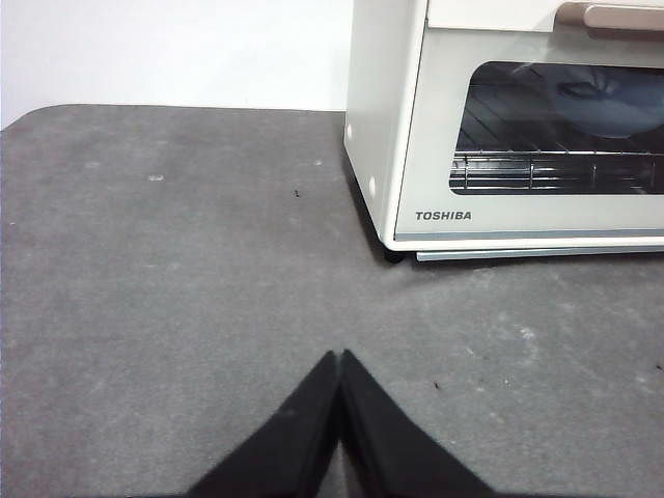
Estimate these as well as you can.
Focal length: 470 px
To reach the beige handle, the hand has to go right.
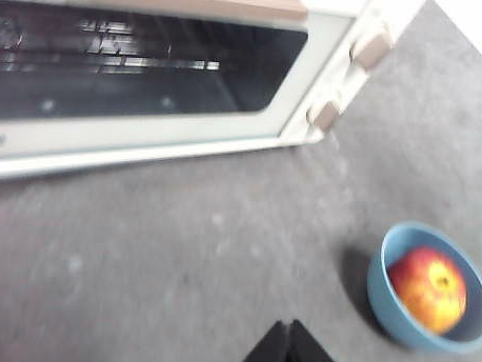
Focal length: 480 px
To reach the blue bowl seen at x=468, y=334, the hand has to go right.
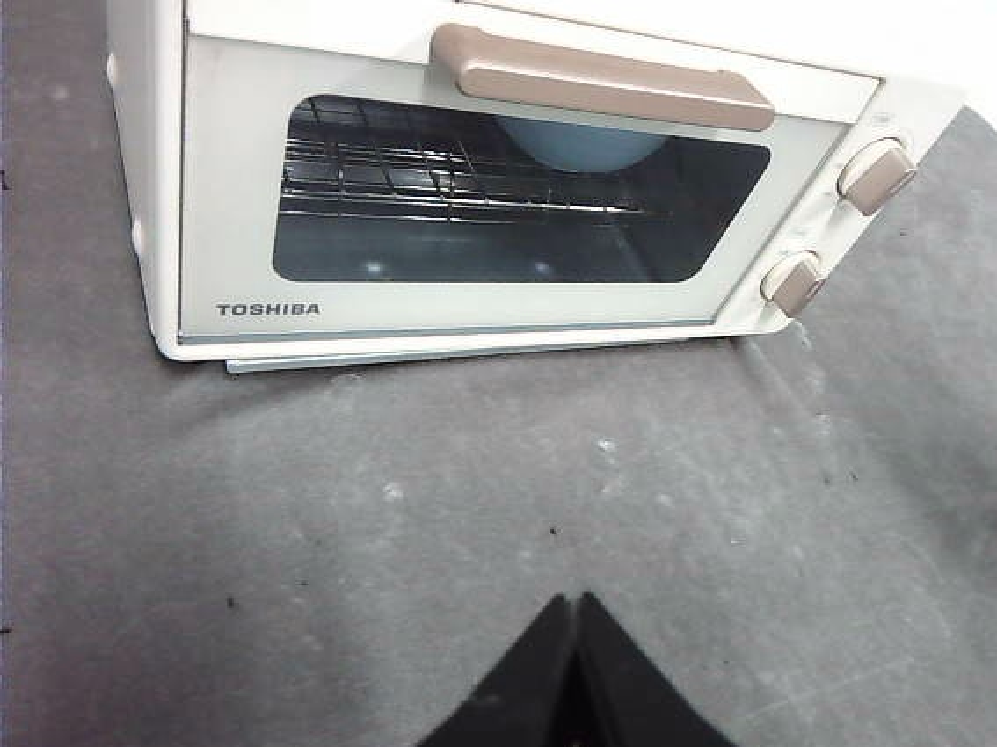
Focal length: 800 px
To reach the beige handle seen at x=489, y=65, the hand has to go left.
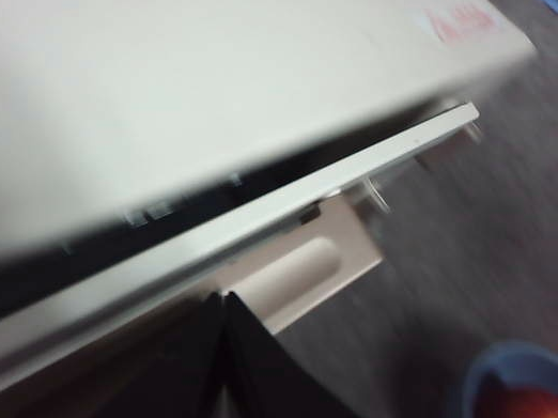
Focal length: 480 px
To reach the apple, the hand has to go right.
